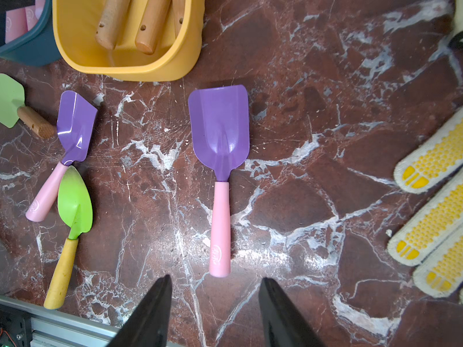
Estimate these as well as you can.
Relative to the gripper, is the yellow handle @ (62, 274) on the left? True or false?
true

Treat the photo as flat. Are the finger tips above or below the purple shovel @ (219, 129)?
below

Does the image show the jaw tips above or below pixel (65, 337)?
above

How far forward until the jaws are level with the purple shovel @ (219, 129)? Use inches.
approx. 6.5 inches

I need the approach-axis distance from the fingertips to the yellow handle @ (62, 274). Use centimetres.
approx. 14.3 centimetres

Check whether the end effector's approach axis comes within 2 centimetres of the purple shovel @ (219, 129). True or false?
false

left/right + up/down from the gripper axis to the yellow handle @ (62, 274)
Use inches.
9.5 inches left and 7.1 inches down

